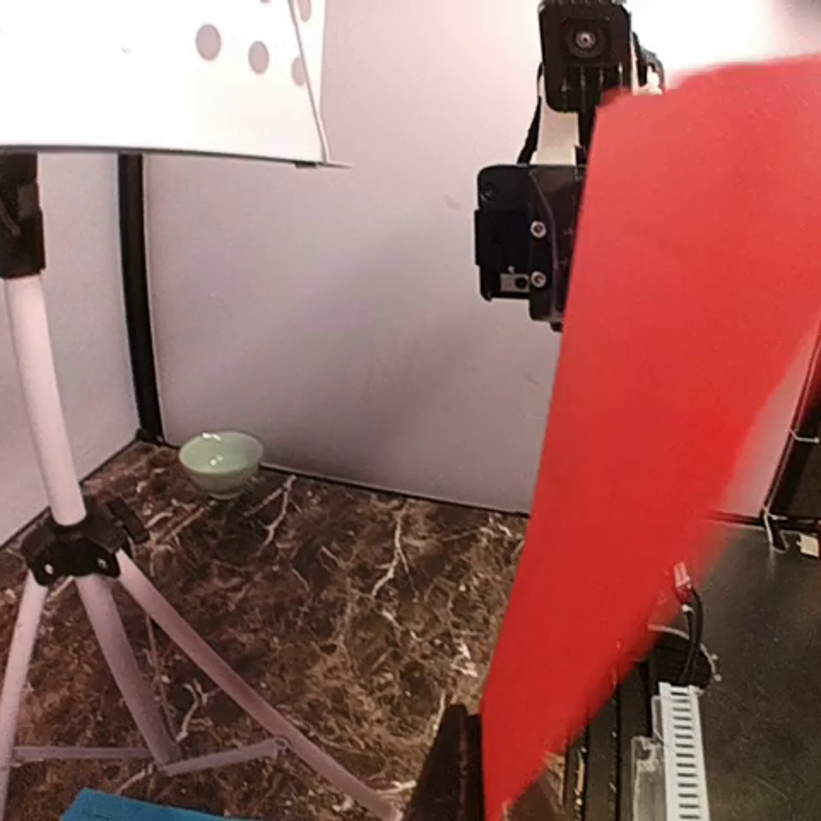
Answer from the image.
Q: How far forward is the stand leg at <132, 580>, measured from the fingertips along where the gripper points?
A: Something like 14.4cm.
Q: distance left right from fingers to the stand leg at <132, 580>?
A: 18.1cm left, approximately.
